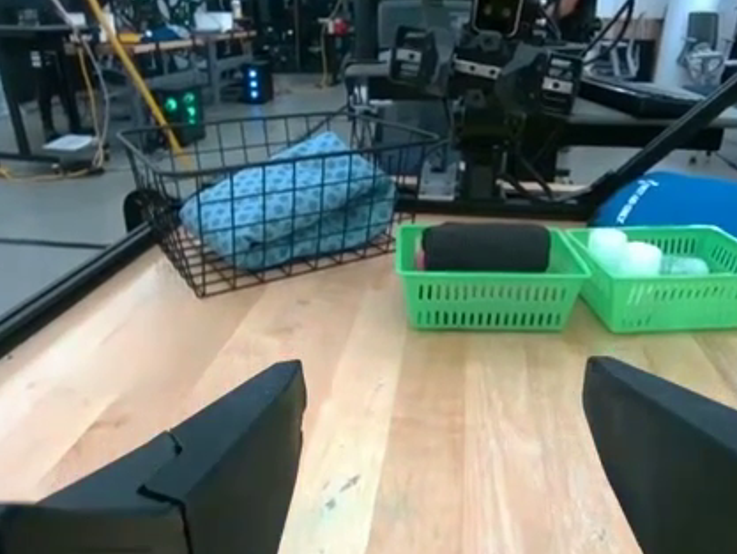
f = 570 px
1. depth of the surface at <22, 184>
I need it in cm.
roughly 404.6 centimeters
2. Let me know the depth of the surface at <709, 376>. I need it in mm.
roughly 416 millimeters
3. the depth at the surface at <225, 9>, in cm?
roughly 518.2 centimeters
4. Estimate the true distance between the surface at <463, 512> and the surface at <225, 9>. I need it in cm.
roughly 564.9 centimeters
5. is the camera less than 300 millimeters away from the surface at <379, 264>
no
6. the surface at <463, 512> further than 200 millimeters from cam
yes
